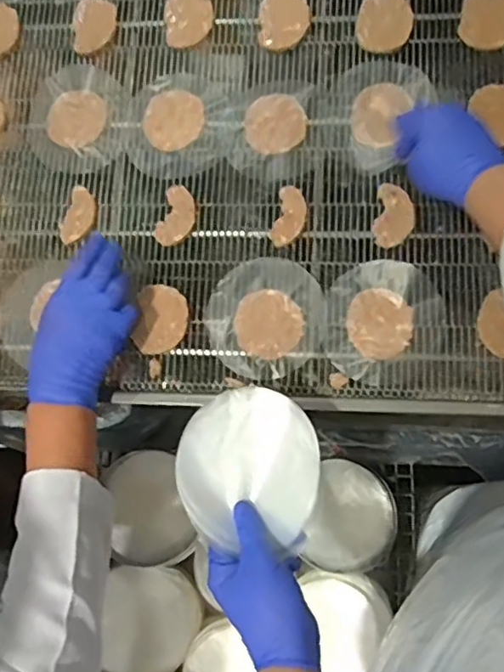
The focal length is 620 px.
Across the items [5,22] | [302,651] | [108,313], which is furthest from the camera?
[5,22]

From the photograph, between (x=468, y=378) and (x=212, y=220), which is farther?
(x=212, y=220)

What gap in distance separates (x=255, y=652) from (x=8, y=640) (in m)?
0.194

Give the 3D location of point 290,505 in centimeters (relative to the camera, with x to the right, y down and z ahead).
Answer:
(3.1, 13.8, 49.5)

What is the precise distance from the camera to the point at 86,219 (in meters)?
0.679

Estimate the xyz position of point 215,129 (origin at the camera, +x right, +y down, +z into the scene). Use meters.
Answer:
(-0.039, -0.227, 0.690)

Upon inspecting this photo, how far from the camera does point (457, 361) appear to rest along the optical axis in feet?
1.969

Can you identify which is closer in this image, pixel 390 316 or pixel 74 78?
pixel 390 316

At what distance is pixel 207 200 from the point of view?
67.0cm

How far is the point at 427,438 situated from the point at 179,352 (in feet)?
1.078

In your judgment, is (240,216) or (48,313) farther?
(240,216)

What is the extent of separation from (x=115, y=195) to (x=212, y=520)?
0.372 metres

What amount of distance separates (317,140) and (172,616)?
1.968 ft

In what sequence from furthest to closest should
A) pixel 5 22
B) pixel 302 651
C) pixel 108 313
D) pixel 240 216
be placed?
pixel 5 22
pixel 240 216
pixel 108 313
pixel 302 651

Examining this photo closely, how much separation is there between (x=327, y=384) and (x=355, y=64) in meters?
0.359

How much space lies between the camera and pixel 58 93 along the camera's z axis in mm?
723

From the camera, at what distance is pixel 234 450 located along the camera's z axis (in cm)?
51.6

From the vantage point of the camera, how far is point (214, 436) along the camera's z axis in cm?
52.2

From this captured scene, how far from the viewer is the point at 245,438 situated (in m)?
0.517

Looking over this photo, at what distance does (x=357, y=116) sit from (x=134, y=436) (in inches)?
19.67

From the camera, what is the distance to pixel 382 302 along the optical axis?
611 millimetres

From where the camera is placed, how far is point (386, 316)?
0.607 meters

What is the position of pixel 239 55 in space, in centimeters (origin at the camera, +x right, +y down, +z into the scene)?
(-1.3, -31.5, 70.9)
